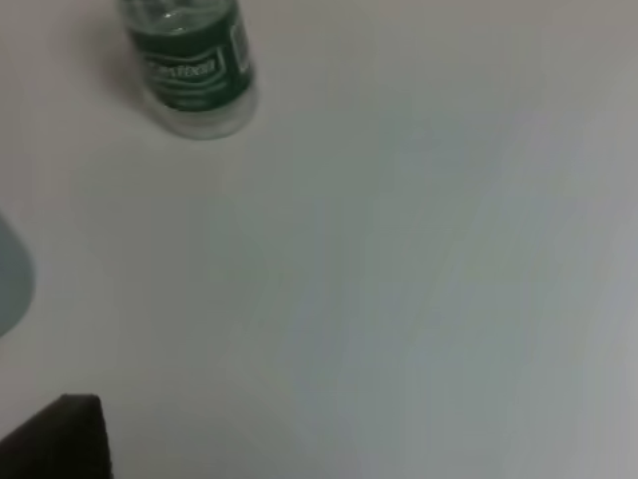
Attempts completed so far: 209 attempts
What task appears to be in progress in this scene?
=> The task is not clear from the photo, although a bottle stands on the pale surface and may be the target.
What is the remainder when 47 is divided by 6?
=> The remainder is 5.
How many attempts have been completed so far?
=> 209 attempts
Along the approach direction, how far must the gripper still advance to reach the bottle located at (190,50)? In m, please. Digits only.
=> 0.289
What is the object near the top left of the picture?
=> A clear bottle with a green label
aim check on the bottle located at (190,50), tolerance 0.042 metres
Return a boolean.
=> False
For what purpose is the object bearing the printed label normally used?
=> Holding liquid, such as a drink
